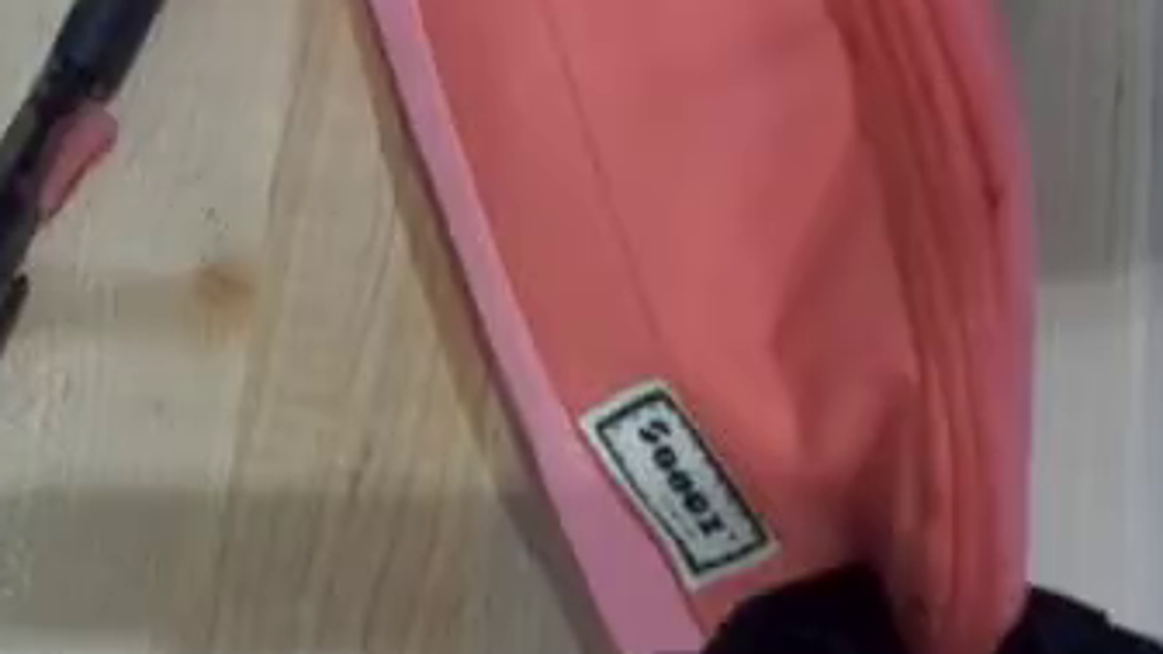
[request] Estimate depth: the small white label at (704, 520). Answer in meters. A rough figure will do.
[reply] 0.20
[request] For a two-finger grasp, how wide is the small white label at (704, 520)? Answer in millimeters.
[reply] 15
